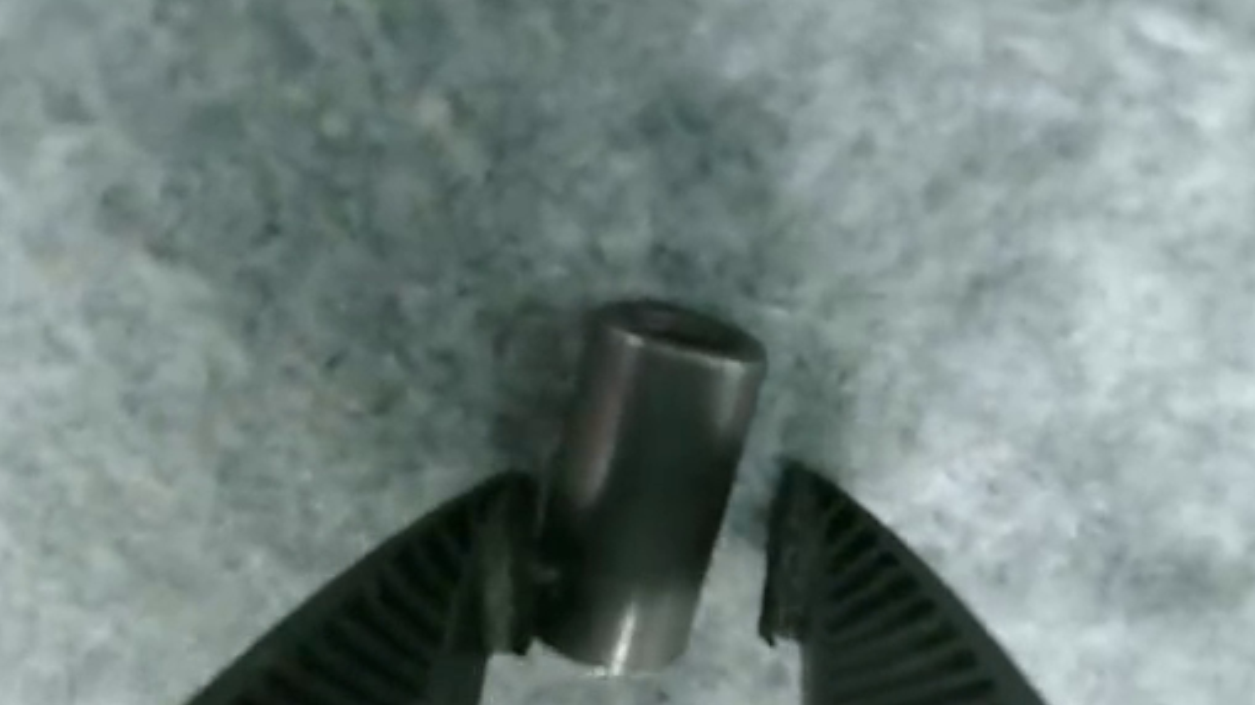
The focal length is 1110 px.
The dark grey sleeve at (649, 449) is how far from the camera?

The camera is 103 mm from the dark grey sleeve at (649, 449).

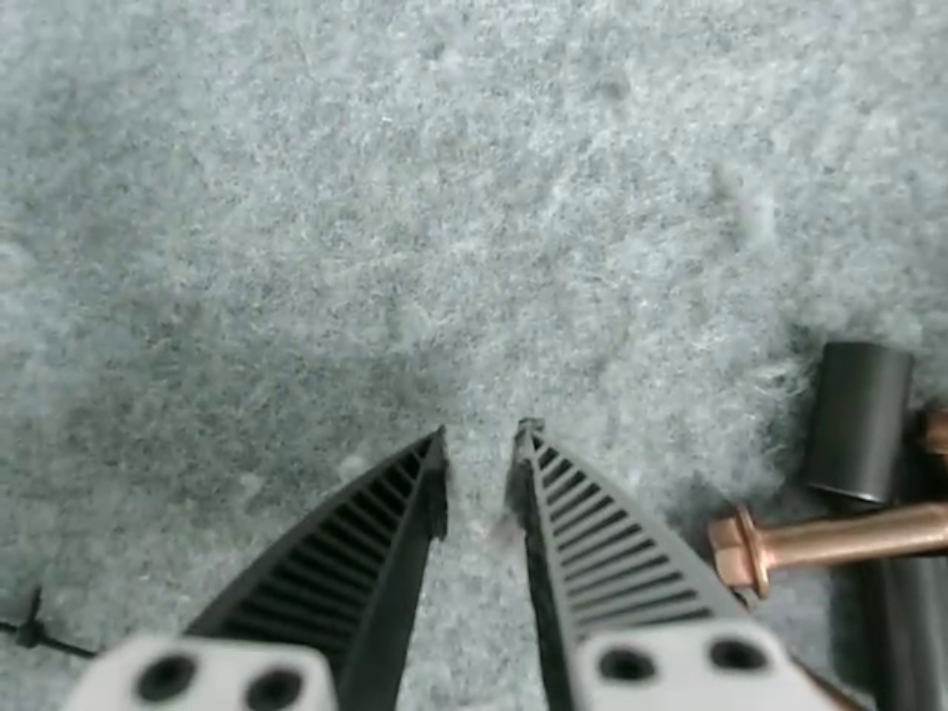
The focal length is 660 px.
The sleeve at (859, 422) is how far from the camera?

The camera is 139 mm from the sleeve at (859, 422).

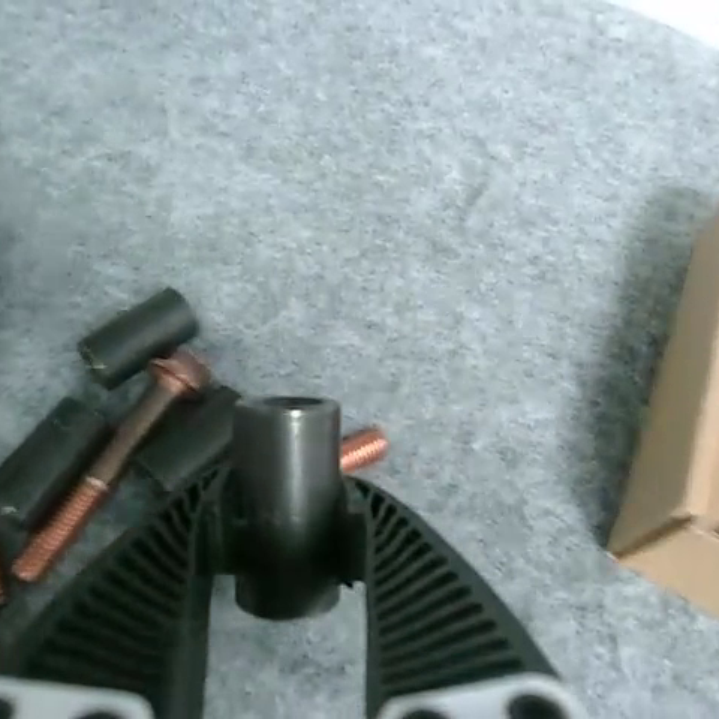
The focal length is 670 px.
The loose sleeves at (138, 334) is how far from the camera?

The camera is 198 mm from the loose sleeves at (138, 334).

